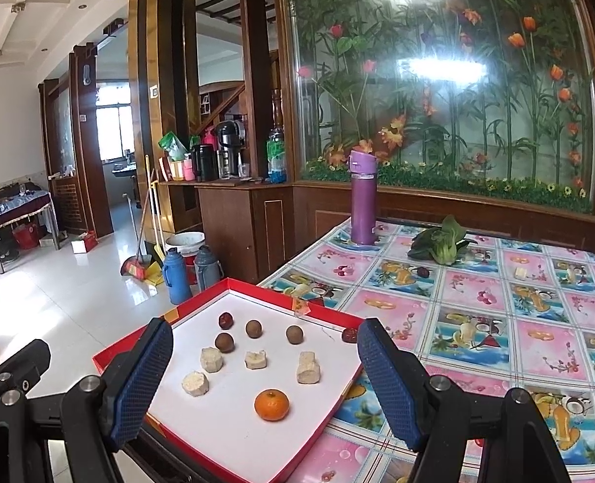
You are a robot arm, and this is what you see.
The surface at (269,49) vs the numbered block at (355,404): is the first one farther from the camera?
I don't see a numbered block.

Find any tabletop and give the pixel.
(515,351)

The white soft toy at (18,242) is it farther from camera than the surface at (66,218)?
I can't answer that: there isn't a white soft toy in the photo.

